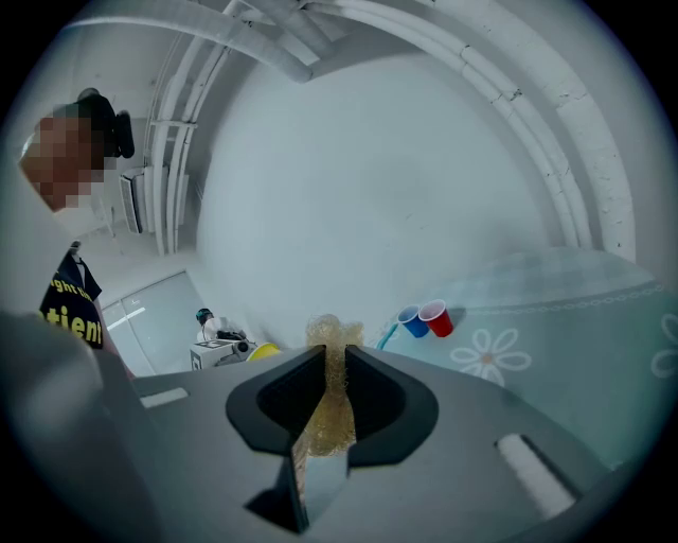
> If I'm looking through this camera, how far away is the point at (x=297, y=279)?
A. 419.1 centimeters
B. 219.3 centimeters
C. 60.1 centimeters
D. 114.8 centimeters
D.
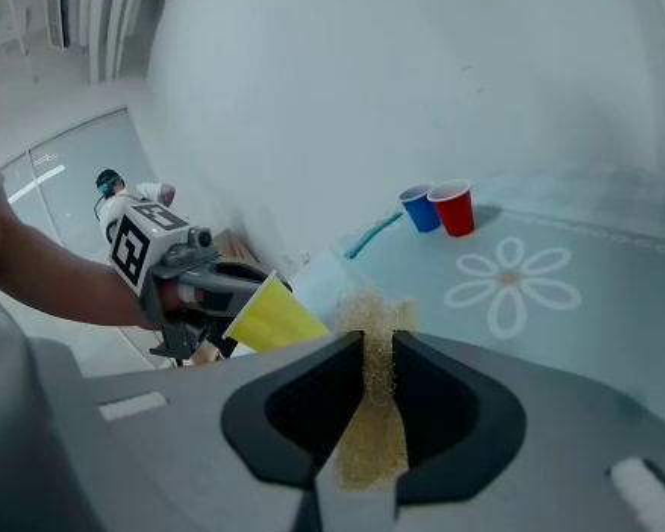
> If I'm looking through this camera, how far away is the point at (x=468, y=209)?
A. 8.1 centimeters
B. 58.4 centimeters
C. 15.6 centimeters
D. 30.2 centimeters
D.
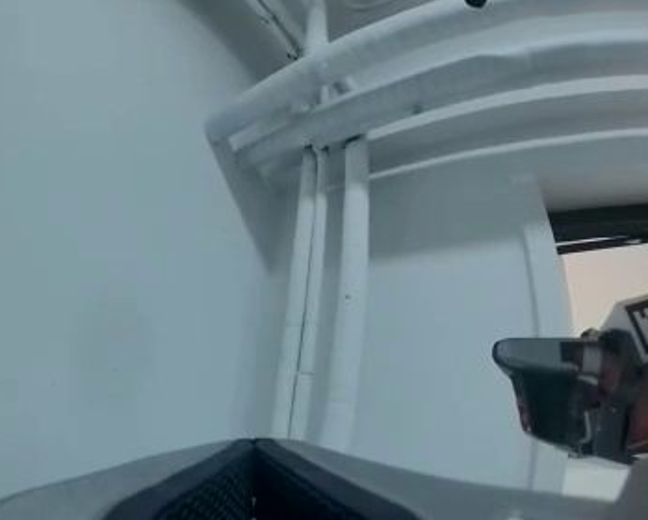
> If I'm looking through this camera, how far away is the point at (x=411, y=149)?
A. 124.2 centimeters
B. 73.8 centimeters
A.
